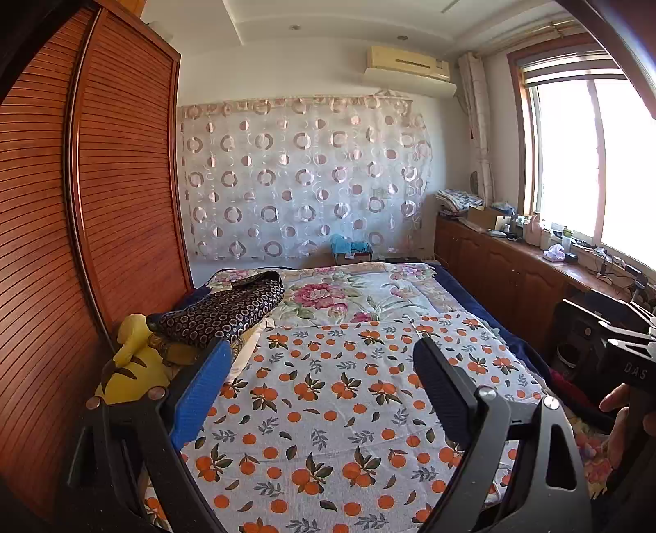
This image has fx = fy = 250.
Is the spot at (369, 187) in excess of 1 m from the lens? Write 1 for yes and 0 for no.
1

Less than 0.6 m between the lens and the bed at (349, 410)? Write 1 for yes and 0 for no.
1

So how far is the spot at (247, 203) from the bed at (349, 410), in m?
2.04 m.

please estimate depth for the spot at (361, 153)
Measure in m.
2.03 m.

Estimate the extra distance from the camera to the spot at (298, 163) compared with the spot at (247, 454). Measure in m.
1.73 m.

